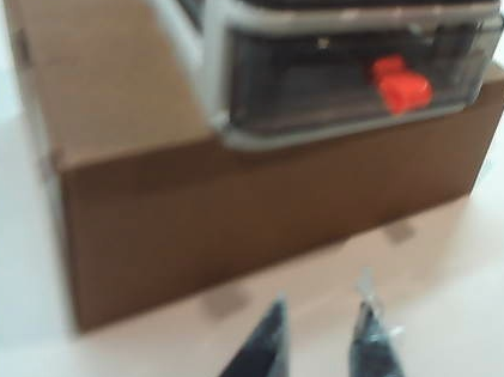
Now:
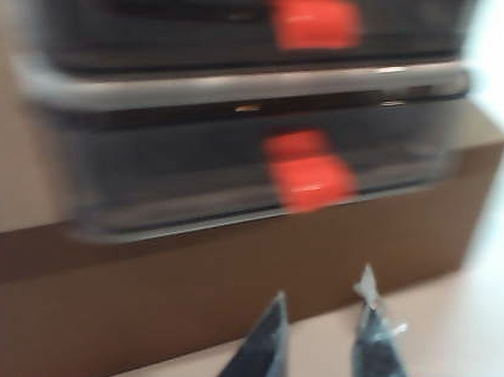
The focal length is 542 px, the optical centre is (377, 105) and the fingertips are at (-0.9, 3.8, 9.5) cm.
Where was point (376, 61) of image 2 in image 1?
[447, 3]
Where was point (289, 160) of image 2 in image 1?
[389, 76]
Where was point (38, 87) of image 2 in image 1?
[235, 17]
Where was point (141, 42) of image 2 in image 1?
out of view
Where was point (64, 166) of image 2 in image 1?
[228, 83]
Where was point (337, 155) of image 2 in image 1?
[420, 74]
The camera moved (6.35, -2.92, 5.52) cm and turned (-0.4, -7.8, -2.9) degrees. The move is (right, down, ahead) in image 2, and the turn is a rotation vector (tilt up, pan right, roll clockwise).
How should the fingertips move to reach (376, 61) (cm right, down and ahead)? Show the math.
In image 1: (447, 3)
Lens distortion: small
Corrected for the turn = (447, 3) rotated by (0.4, 7.8, 2.9) degrees = (529, 2)
Disparity in x = 529 - 376 = 153 px
Pixels from centre = 529 - 377 = 152 px
Depth = (focal length * move right - pixels from centre * move ahead) / disparity = (542 * 6.35 - 152 * 5.52) / 153 = (3441.7 - 839.04) / 153 = 2602.66 / 153 = 17.0 cm
Right of the camera = (x - centre x) * depth / focal length = (376 - 377) * 17.0 / 542 = 0.0 cm
Down from the camera = (y - centre y) * depth / focal length = (61 - 105) * 17.0 / 542 = -1.4 cm
Offset = (right, down, depth) - fingertips = (0.0, -1.4, 17.0) - (-0.9, 3.8, 9.5) = (0.9, -5.2, 7.5) cm
If I closed now, would that point be between the fingertips? no
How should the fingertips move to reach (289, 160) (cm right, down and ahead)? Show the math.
In image 1: (389, 76)
Lens distortion: small
Corrected for the turn = (389, 76) rotated by (0.4, 7.8, 2.9) degrees = (465, 74)
Disparity in x = 465 - 289 = 176 px
Pixels from centre = 465 - 377 = 88 px
Depth = (focal length * move right - pixels from centre * move ahead) / disparity = (542 * 6.35 - 88 * 5.52) / 176 = (3441.7 - 485.76) / 176 = 2955.94 / 176 = 16.8 cm
Right of the camera = (x - centre x) * depth / focal length = (289 - 377) * 16.8 / 542 = -2.7 cm
Down from the camera = (y - centre y) * depth / focal length = (160 - 105) * 16.8 / 542 = 1.7 cm
Offset = (right, down, depth) - fingertips = (-2.7, 1.7, 16.8) - (-0.9, 3.8, 9.5) = (-1.8, -2.1, 7.3) cm
If I closed now, would that point be between the fingertips? no
